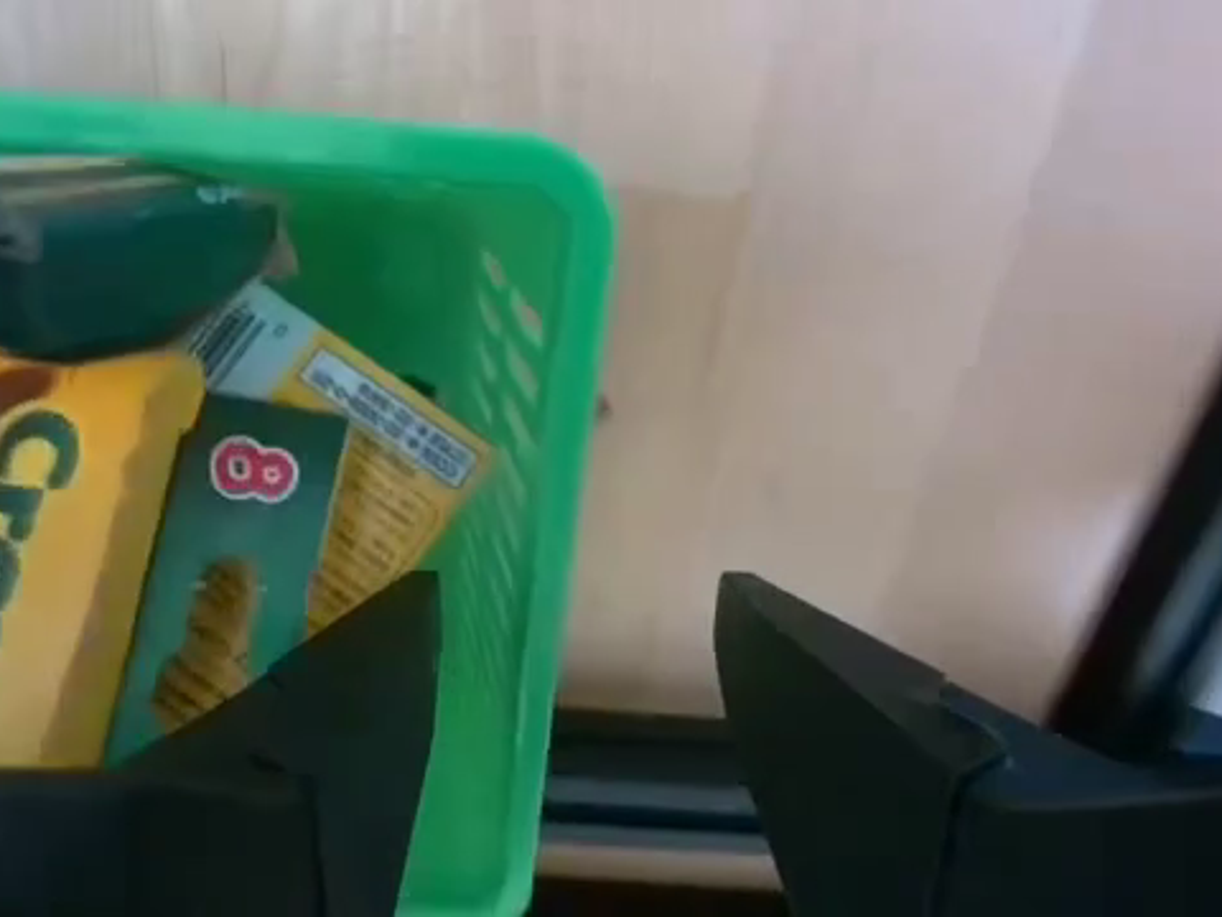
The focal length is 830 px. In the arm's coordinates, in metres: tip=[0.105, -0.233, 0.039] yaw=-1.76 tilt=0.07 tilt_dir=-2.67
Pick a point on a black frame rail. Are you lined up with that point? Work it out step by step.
Black frame rail: at (1205, 510)
Spot straight below the gripper: (574, 610)
Gap right in the picture ≈ 0.131 m
Gap up in the picture ≈ -0.012 m (measured in the arm's xy plane; from this camera angle, the point appears above the landing spot)
Picture right, in the arm's axes = (cos(yaw), sin(yaw)) = (cos(-1.76), sin(-1.76)) = (-0.188, -0.982)
Picture up, in the arm's axes = (-sin(yaw), cos(yaw)) = (0.982, -0.188)
Move = gap right · picture right + gap up · picture up = 0.131 · (-0.188, -0.982) + (-0.012) · (0.982, -0.188) = (-0.036, -0.126) m
New position = tip + move = (0.105, -0.233) + (-0.036, -0.126) = (0.069, -0.359) m
Length of the move = √((-0.036)² + (-0.126)²) = 0.131 m
Lined up (within 0.02 m)? 0.131 ≥ 0.02, so no
